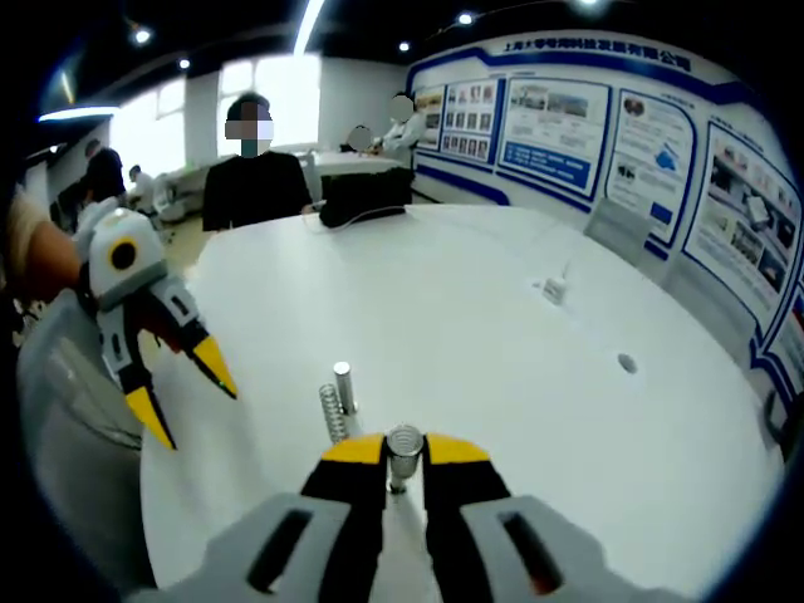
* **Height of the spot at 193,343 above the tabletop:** 3.4 inches
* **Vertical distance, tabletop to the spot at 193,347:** 3.3 inches
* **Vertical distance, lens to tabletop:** 8.1 inches
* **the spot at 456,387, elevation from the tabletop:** 0.0 inches
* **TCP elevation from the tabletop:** 3.2 inches
